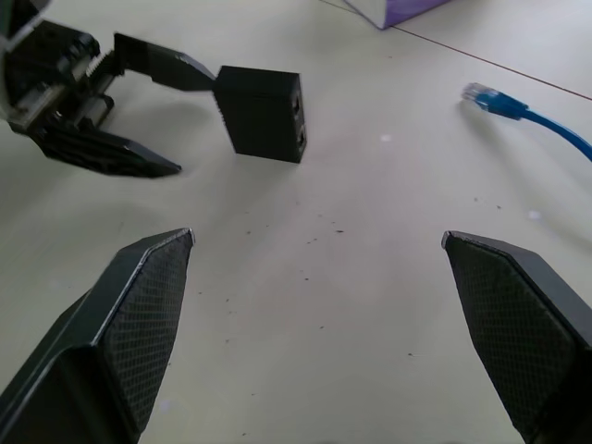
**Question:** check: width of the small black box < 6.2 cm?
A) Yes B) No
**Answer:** A)

